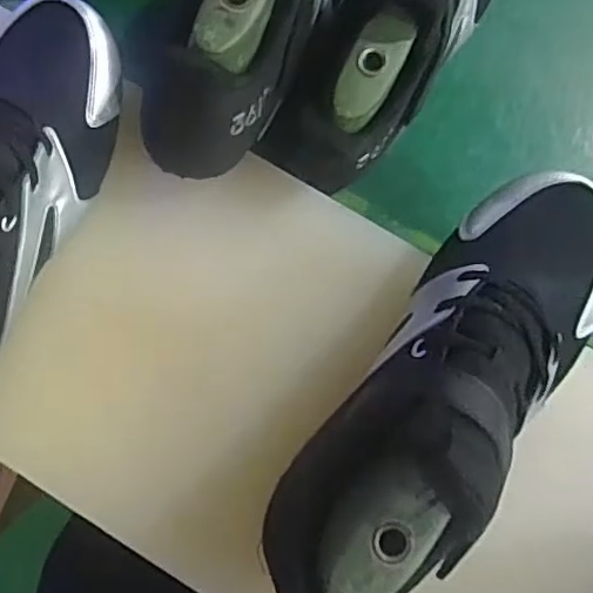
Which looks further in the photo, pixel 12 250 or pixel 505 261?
pixel 505 261

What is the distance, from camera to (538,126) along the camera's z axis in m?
0.485

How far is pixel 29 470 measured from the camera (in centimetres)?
37.1

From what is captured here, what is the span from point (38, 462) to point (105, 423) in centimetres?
4.4

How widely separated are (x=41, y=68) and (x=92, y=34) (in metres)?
0.035

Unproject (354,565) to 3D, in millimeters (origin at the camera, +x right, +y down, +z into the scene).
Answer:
(21, 111, 291)

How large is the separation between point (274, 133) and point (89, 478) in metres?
0.234

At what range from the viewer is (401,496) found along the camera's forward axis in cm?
29.2

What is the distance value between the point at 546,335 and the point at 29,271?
0.272 metres

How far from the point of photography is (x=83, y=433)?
1.266ft

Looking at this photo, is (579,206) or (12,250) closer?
(12,250)

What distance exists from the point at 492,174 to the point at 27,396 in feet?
1.113

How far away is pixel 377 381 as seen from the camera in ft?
1.114

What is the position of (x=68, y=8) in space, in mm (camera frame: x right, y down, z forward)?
(-132, -167, 353)

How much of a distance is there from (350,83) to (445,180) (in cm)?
13.3

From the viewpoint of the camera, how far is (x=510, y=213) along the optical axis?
1.232 ft

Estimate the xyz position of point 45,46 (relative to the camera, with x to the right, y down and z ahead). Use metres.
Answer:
(-0.145, -0.144, 0.350)

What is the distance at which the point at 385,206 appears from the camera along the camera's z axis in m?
0.464

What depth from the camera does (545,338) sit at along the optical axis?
1.151 ft

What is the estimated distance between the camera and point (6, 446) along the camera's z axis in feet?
1.209
